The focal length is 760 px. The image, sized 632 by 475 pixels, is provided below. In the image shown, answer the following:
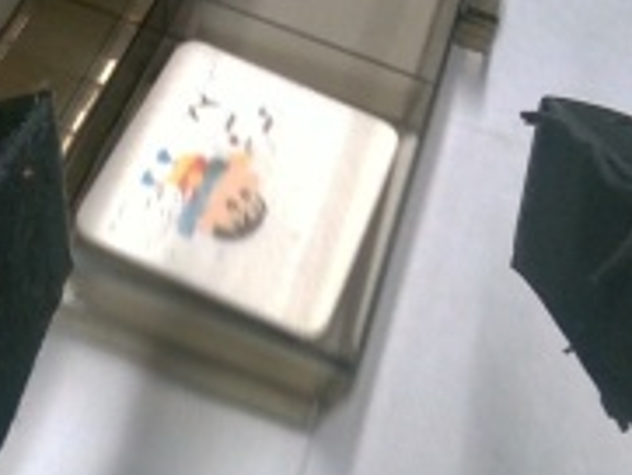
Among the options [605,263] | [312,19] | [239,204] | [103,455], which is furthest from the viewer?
[312,19]

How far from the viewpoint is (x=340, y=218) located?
0.174 metres

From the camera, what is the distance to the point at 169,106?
0.579 ft

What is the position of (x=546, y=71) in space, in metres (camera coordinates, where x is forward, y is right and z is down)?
(0.209, 0.061, -0.045)

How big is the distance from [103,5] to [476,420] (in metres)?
0.134

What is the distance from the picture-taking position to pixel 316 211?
0.173 meters

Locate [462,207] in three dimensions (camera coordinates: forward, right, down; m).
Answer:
(0.185, 0.034, -0.007)

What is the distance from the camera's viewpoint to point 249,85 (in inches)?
7.27

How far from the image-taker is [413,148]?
0.621ft

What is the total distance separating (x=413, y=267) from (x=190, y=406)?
59 millimetres

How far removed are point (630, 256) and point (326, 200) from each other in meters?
0.098

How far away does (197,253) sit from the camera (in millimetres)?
162

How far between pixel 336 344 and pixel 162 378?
0.037m

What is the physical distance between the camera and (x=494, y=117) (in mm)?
199

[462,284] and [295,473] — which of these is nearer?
[295,473]

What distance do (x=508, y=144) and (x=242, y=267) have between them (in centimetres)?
7.7

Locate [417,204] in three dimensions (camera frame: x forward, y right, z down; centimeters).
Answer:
(18.3, 2.3, -0.8)

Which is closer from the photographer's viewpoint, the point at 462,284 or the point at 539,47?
the point at 462,284

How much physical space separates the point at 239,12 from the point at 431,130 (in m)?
0.059

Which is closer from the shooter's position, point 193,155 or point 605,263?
point 605,263

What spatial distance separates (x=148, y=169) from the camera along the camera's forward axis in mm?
167

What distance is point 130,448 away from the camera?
5.80 inches

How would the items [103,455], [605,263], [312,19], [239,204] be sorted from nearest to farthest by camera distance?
[605,263], [103,455], [239,204], [312,19]
